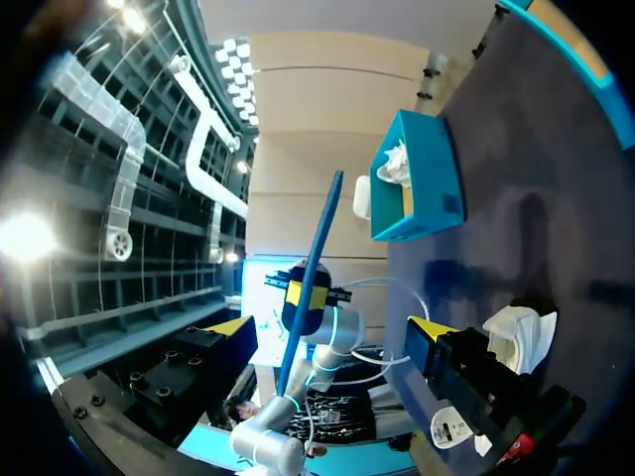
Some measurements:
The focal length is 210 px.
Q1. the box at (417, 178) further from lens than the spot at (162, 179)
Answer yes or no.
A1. No

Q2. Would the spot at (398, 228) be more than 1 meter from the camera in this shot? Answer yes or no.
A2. No

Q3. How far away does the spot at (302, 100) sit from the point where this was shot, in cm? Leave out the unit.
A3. 180.7

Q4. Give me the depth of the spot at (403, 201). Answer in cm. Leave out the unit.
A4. 78.7

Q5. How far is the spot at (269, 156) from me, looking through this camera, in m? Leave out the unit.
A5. 2.110

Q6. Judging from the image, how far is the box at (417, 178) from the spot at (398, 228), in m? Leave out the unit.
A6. 0.153

